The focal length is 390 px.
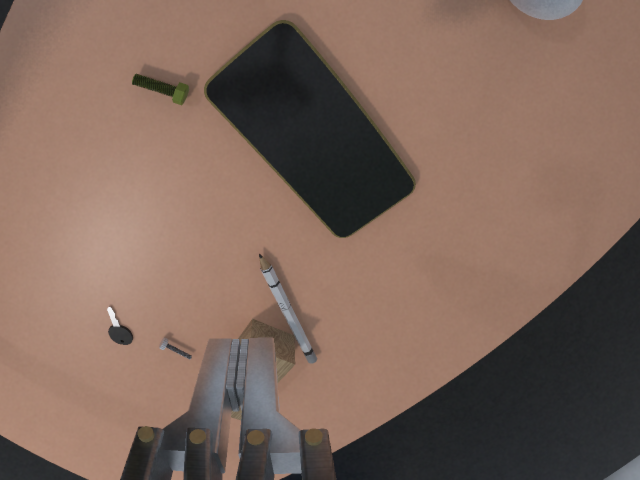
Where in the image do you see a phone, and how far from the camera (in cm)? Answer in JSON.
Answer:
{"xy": [310, 129], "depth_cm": 24.8}

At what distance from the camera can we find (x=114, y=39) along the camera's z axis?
0.687 feet

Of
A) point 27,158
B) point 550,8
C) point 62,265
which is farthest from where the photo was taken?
point 62,265

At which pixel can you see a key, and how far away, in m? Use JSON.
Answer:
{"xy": [119, 330], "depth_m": 0.338}

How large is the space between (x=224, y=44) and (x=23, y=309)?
0.330 m

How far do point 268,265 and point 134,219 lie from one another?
111mm

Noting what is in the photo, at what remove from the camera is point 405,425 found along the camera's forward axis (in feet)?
5.126

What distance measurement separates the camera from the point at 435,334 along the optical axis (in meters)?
0.370

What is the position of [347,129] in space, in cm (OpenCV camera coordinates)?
(1.8, -7.2, 25.0)

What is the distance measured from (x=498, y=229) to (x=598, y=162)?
11.4 cm

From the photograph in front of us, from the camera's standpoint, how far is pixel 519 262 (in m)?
0.331

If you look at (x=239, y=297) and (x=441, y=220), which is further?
(x=239, y=297)

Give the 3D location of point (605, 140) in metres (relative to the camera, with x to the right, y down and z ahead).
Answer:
(0.246, -0.085, 0.270)

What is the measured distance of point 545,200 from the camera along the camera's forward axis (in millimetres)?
298

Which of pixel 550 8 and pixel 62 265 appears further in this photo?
pixel 62 265

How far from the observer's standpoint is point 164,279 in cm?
31.3

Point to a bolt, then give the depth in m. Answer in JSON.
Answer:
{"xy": [163, 88], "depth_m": 0.223}

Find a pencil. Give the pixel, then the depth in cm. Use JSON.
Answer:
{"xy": [287, 309], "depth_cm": 32.6}

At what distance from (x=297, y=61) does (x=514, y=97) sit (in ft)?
0.516

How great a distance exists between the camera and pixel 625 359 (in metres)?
1.539

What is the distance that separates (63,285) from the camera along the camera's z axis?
309mm
